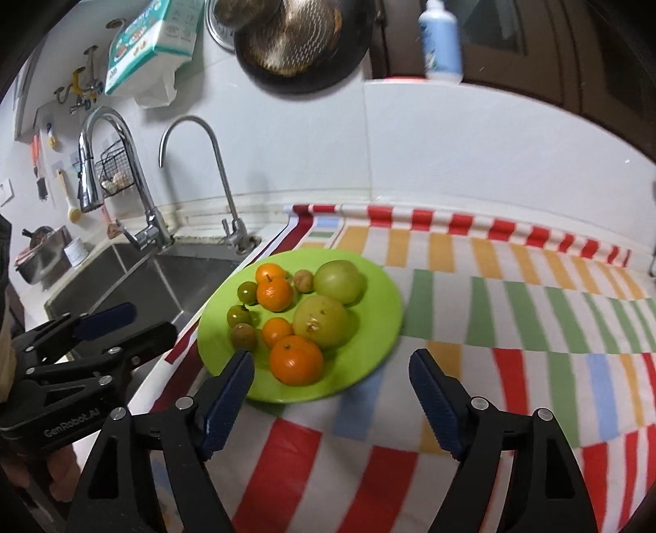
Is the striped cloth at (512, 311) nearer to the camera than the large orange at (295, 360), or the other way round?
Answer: large orange
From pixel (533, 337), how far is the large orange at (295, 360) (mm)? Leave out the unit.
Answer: 246
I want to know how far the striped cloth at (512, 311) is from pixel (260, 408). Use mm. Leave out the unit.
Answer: 286
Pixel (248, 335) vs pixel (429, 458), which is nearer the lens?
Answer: pixel (429, 458)
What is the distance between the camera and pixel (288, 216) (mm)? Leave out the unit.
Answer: 473
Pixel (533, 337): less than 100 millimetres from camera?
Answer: Nope
